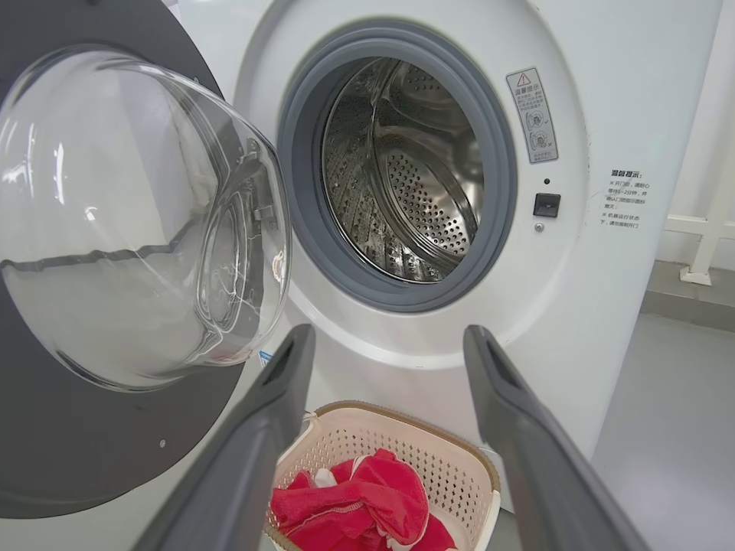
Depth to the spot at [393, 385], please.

approx. 54.2 centimeters

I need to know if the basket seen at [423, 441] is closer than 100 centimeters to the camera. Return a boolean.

true

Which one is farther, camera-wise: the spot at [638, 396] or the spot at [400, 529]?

the spot at [638, 396]

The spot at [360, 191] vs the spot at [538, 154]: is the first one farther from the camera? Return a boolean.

true

